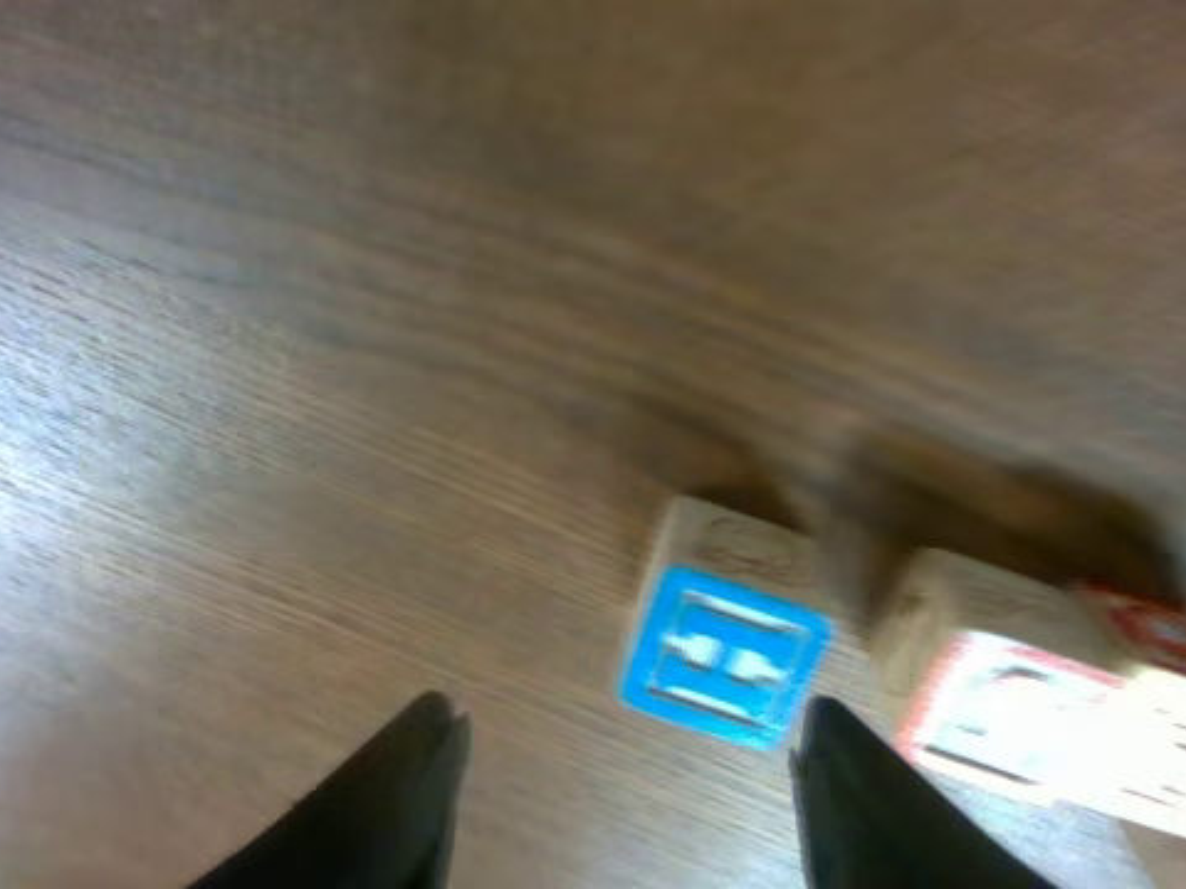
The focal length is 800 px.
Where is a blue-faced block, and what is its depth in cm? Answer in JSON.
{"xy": [727, 650], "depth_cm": 13.3}
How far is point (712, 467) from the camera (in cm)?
15.8
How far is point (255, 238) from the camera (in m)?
0.152
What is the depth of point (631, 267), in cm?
14.6
